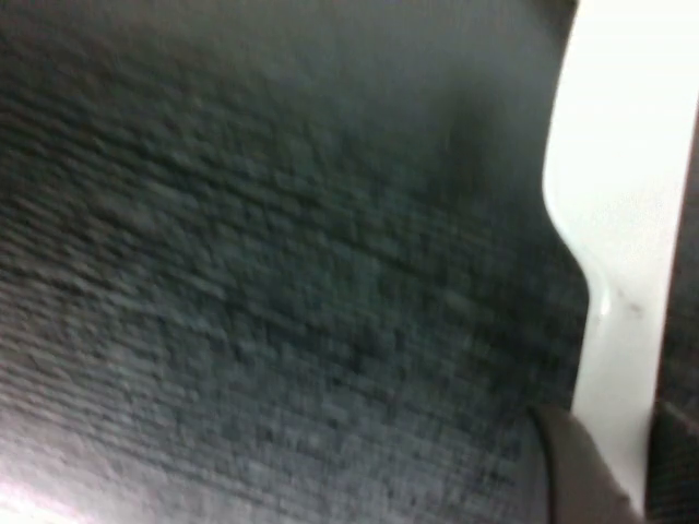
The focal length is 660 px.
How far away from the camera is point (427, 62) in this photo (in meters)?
0.197

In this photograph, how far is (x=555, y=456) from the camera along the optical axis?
3.74 inches

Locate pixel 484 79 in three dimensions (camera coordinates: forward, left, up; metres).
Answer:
(0.198, -0.041, 0.059)

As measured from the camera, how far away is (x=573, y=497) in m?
0.085

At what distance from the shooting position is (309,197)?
19.6 centimetres

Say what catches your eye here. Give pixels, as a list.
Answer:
- pale knife (623, 218)

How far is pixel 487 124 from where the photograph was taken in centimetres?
19.8

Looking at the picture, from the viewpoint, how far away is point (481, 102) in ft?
0.653

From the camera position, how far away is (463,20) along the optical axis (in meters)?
0.199

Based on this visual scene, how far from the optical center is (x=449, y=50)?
198mm
